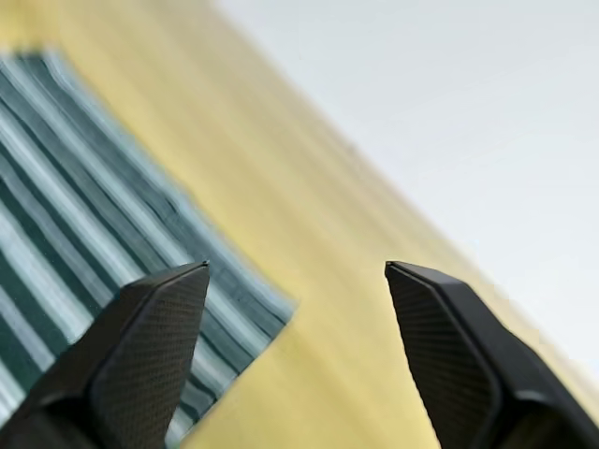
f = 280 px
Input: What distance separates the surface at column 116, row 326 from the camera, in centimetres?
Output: 5.9
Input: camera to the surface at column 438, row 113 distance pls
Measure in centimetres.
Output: 50.7
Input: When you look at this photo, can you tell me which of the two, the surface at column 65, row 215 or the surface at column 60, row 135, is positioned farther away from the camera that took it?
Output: surface at column 60, row 135
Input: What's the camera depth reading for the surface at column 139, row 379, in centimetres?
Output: 6.1
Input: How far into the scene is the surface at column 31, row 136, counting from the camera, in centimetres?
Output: 19.5
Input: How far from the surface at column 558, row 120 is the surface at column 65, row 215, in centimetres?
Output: 60.9
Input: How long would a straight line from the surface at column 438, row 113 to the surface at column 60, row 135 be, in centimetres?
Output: 53.9
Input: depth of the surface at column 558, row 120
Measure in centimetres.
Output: 42.2
